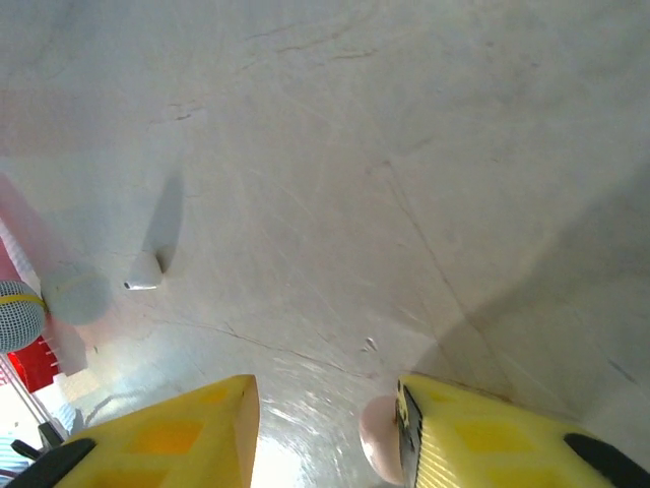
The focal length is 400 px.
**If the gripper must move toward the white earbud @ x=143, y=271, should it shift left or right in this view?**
left

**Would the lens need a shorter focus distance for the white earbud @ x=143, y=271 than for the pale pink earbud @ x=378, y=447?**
no

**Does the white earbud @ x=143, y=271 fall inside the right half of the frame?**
no

